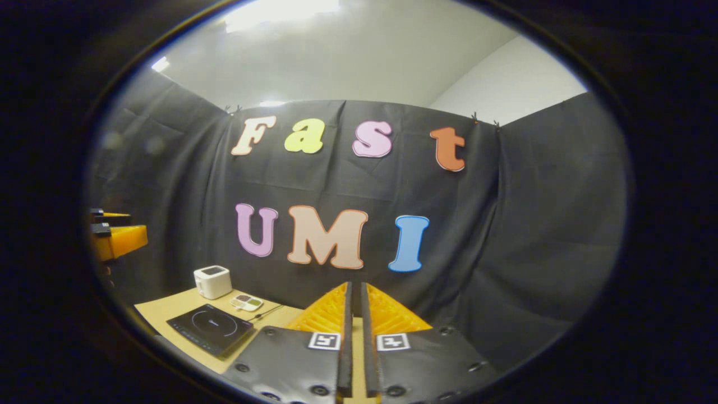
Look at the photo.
In this photo, of pixel 251,88 and pixel 492,252, the more distant one is pixel 251,88.
